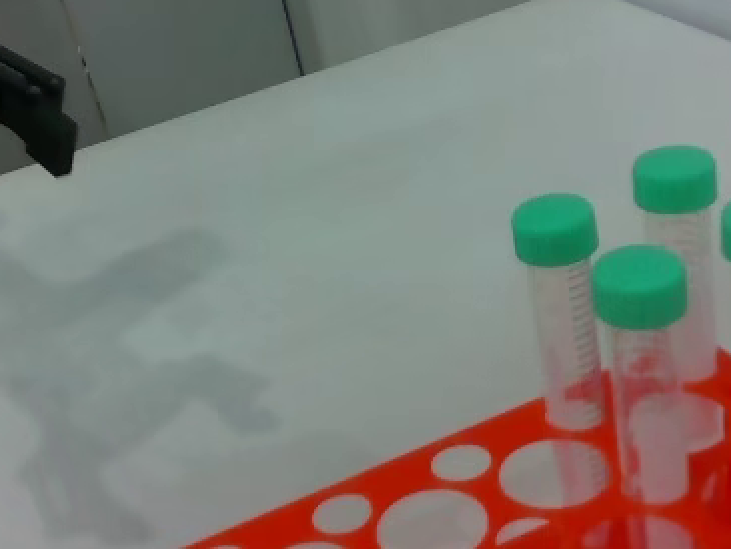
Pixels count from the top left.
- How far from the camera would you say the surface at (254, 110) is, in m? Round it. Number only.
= 0.78
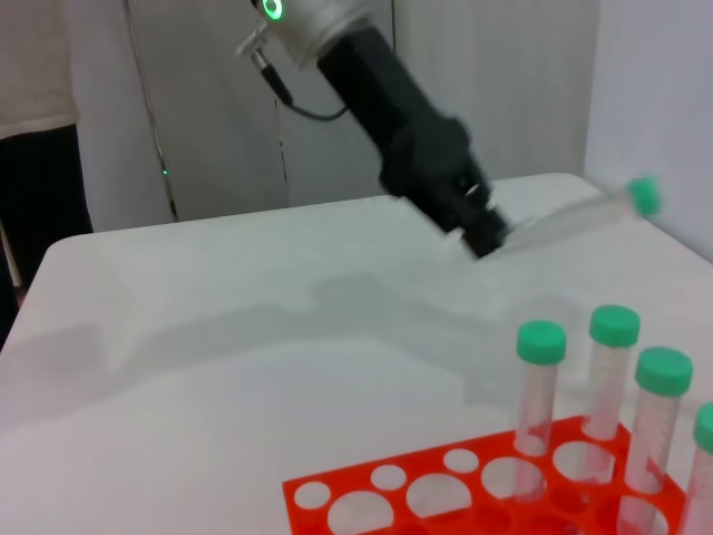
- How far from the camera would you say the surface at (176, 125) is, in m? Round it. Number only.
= 2.00
